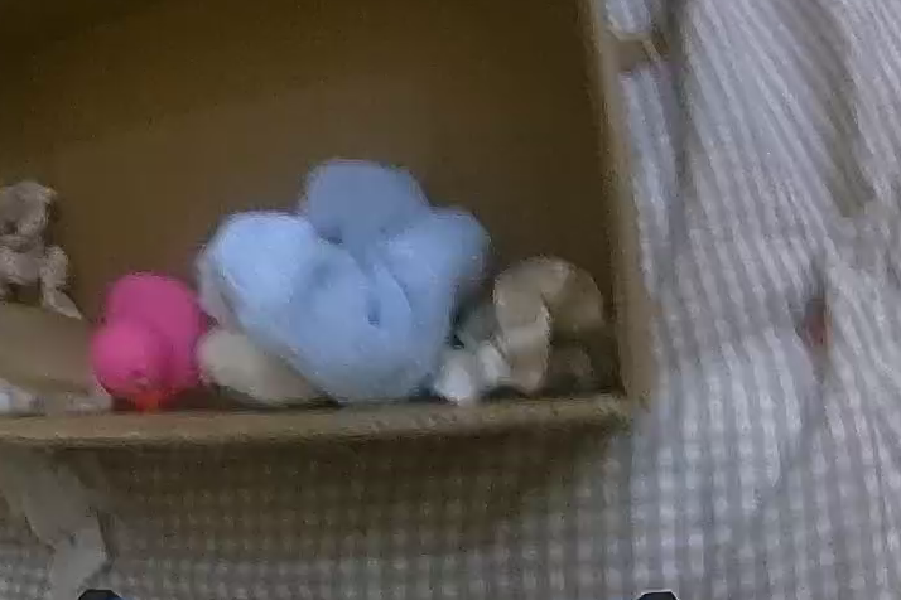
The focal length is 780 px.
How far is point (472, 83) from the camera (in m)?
0.248
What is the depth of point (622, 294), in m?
0.145
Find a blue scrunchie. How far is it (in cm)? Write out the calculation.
Pixel: (359, 286)
Endpoints: (249, 210), (450, 337)
Size in the image = √((450 − 249)² + (337 − 210)²) = 238 px
True size ≈ 6.6 cm
Depth = focal length × true size ÷ size in the image = 780 × 6.6 ÷ 238 = 21.6 cm
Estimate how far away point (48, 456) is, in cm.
24.3
